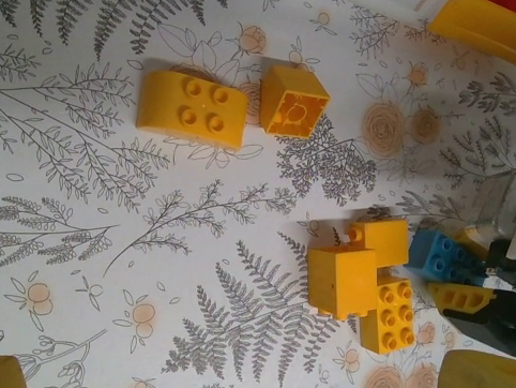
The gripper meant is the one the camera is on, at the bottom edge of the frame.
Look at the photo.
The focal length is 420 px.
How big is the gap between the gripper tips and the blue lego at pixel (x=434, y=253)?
That's about 0.256 metres.

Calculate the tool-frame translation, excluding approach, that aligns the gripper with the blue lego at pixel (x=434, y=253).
Go 0.150 metres right and 0.082 metres down.

